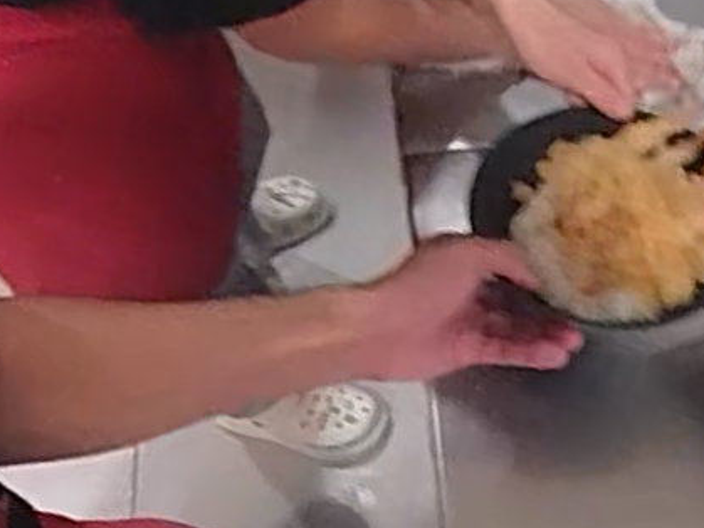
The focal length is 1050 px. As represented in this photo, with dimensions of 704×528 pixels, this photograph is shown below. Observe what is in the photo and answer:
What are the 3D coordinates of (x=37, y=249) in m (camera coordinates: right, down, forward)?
(-0.250, -0.012, 0.874)

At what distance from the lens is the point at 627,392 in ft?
2.870

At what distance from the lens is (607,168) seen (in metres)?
0.708

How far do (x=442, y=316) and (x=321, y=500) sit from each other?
3.498ft

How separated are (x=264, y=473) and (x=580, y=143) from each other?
3.446 feet

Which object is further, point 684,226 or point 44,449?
point 684,226

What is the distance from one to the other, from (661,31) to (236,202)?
1.359 feet

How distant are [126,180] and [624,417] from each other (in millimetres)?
454

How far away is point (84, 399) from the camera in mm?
542

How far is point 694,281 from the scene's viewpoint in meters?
0.674

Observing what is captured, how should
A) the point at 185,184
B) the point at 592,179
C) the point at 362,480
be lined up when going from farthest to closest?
the point at 362,480
the point at 185,184
the point at 592,179

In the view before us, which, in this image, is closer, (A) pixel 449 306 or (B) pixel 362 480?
(A) pixel 449 306

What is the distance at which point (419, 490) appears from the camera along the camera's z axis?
5.394ft

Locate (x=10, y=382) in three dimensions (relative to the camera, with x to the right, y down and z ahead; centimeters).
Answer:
(-16.5, 5.7, 53.5)

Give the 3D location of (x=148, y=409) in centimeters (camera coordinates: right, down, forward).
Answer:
(-10.3, 7.4, 55.5)

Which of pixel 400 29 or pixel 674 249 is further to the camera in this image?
pixel 400 29

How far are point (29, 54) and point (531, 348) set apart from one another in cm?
43.6

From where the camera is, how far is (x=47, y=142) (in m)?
0.844

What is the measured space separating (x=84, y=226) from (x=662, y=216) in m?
0.462

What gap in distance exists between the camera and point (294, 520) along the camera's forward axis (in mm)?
1634

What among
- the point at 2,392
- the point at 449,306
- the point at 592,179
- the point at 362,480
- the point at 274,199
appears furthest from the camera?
the point at 274,199

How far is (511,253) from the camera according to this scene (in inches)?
26.17

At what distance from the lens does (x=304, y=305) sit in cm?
62.6
